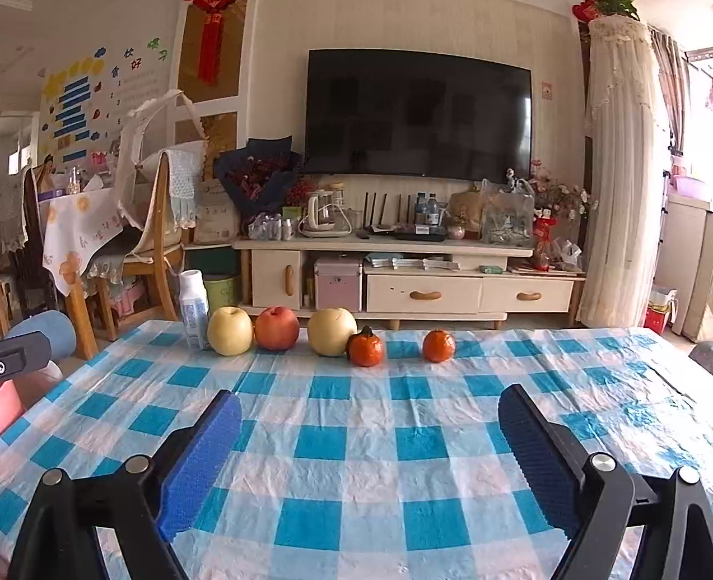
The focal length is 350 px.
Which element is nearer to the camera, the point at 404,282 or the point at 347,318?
the point at 347,318

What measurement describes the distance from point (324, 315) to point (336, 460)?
252 millimetres

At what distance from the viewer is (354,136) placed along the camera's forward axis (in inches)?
64.69

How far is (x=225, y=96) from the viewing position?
1.617m

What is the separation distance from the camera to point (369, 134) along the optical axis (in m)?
1.638

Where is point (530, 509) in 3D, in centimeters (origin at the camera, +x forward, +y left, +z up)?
(24.7, -16.5, -20.9)

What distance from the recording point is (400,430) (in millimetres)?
380

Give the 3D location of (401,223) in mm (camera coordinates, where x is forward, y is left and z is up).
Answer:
(1839, -242, 364)

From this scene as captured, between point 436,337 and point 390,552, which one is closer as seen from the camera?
point 390,552

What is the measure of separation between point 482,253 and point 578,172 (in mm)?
899

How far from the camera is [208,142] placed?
169.9 cm

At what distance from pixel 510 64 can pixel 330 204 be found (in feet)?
4.388

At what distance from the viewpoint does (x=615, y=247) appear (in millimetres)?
1382

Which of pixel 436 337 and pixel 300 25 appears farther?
pixel 300 25

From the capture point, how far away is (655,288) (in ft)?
4.873

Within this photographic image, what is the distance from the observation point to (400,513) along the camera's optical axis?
26.2 cm

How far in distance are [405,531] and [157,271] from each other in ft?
5.025

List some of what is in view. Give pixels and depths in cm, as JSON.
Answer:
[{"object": "white plastic bottle", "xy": [194, 309], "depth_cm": 52.9}]
